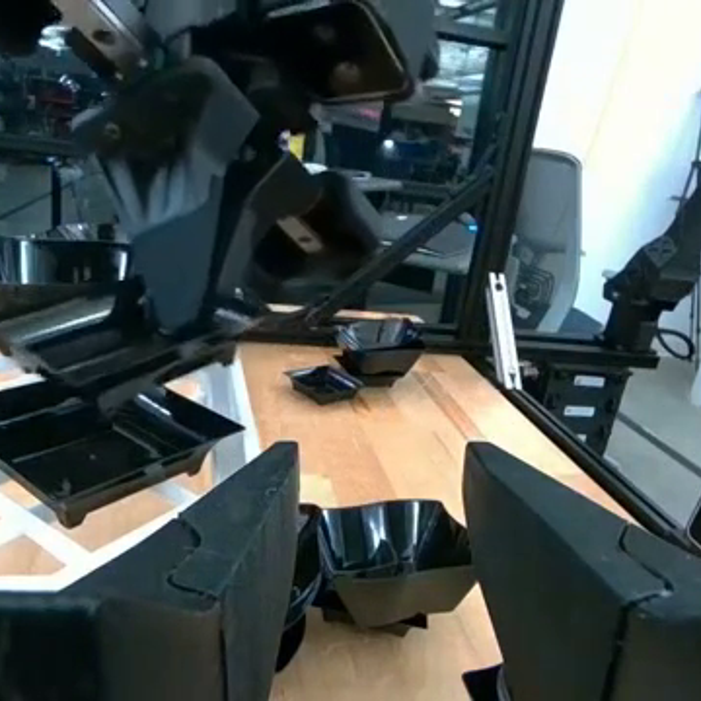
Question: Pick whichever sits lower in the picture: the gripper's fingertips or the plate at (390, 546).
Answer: the plate at (390, 546)

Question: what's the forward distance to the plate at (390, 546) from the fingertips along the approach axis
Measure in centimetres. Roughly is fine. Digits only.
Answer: 19

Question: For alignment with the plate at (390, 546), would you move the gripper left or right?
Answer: right

